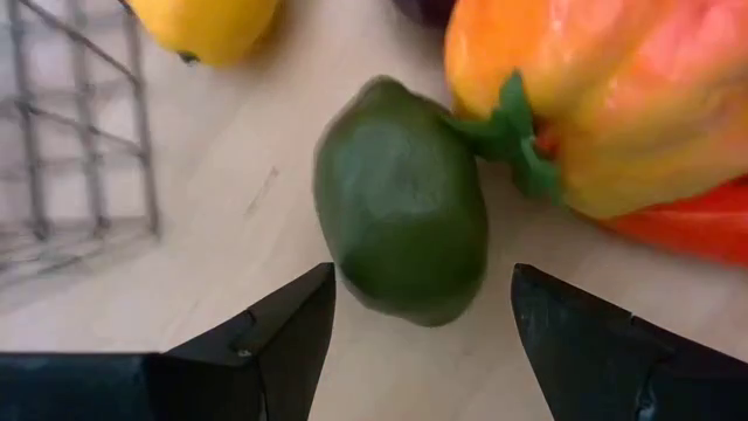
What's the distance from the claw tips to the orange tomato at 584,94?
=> approximately 6.4 cm
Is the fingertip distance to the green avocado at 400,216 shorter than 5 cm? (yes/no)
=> yes
